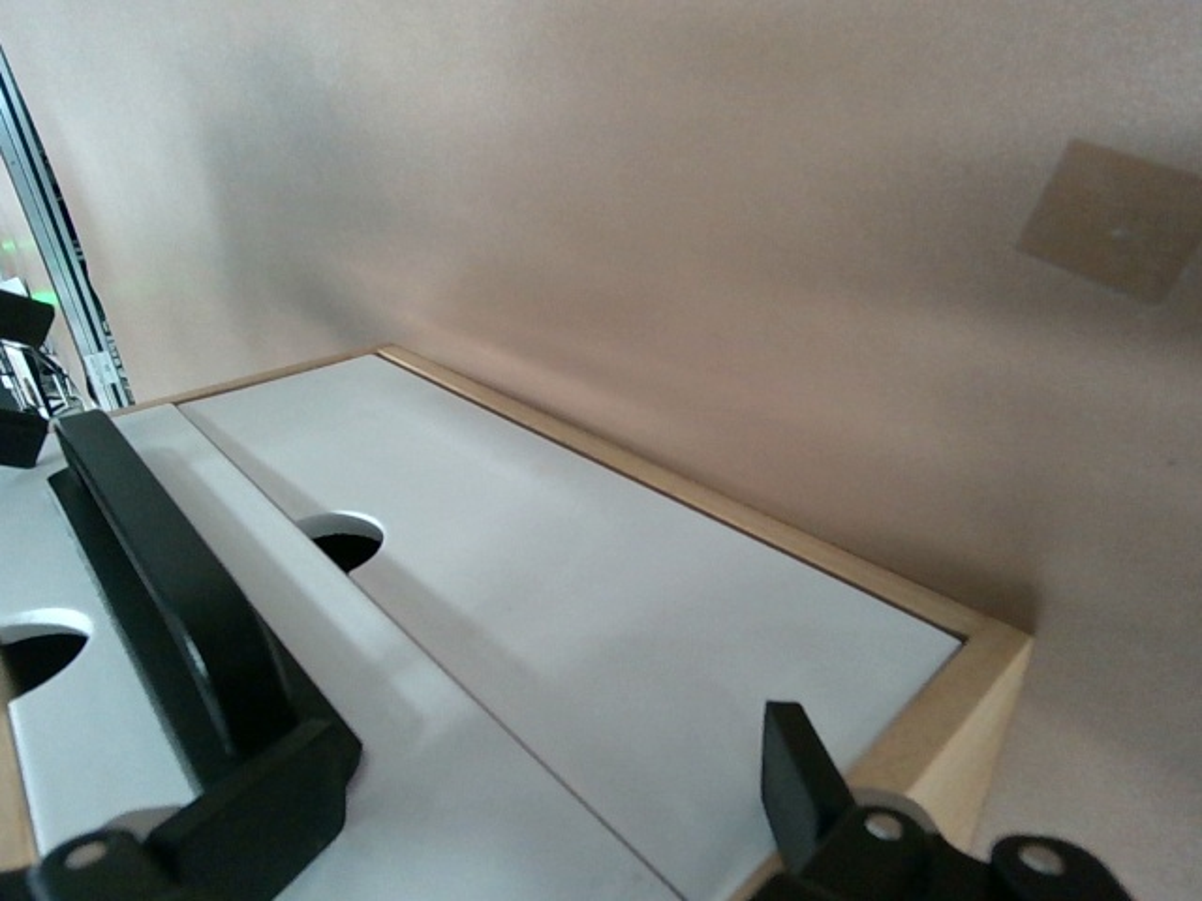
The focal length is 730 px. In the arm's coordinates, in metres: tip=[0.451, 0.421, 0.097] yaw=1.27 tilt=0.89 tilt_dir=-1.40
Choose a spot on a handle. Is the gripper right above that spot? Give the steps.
Handle: at (160, 601)
Where the gripper would land: (557, 717)
Gap right in the picture: about -0.062 m
Gap up in the picture: about 0.030 m
Picture right, in the arm's axes = (cos(yaw), sin(yaw)) = (cos(1.27), sin(1.27)) = (0.296, 0.955)
Picture up, in the arm's axes = (-sin(yaw), cos(yaw)) = (-0.955, 0.296)
Move = gap right * picture right + gap up * picture up = -0.062 * (0.296, 0.955) + 0.030 * (-0.955, 0.296) = (-0.047, -0.050) m
Goal = tip + move = (0.451, 0.421) + (-0.047, -0.050) = (0.404, 0.371) m
Length of the move = sqrt((-0.047)^2 + (-0.050)^2) = 0.069 m
Lined up (within 0.02 m)? 0.069 >= 0.02, so no
